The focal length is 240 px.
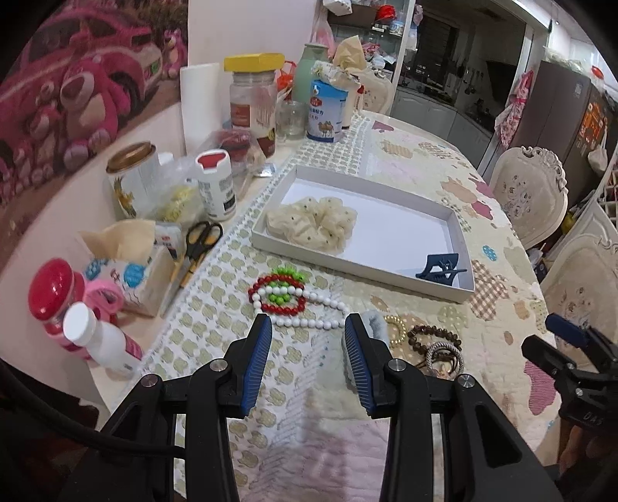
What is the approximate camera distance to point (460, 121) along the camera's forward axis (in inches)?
89.67

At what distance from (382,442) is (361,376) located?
0.626 ft

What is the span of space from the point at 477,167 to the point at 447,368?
2434 mm

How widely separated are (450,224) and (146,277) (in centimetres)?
52.2

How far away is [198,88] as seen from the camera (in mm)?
324

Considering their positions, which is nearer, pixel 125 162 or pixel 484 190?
pixel 125 162

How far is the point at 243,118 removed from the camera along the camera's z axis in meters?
0.429

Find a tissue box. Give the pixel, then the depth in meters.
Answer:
[127,266], 0.236 meters

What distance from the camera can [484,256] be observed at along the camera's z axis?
384mm

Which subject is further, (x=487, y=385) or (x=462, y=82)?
(x=462, y=82)

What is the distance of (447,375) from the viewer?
0.769 feet

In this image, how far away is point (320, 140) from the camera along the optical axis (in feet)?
1.973

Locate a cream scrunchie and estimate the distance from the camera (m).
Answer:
(313, 224), 0.340 m

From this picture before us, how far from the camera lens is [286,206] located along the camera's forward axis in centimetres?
35.9

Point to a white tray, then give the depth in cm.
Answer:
[461,239], 36.4 cm

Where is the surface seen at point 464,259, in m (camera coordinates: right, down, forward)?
(0.262, 0.000, 0.339)

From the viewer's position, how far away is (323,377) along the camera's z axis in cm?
23.4

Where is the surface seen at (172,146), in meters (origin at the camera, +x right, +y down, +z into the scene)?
(-0.274, -0.228, 0.381)

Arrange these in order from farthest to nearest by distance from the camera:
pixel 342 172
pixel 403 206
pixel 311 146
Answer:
pixel 311 146, pixel 342 172, pixel 403 206

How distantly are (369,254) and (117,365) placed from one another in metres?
0.362
